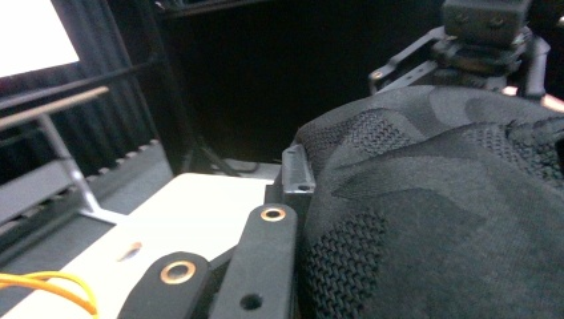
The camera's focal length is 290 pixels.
point (176, 25) camera depth - 120cm
line length point (103, 35) to point (176, 25) - 132cm
nearer to lens (point (166, 17) / point (184, 223)) - Point (184, 223)
straight-line distance point (133, 84) to point (166, 17) - 151cm
depth of point (103, 35) - 212cm
point (210, 126) to point (184, 223) straight line - 95cm
point (209, 17) z distance from camera - 110cm
far object point (210, 126) vs point (133, 84) - Point (133, 84)
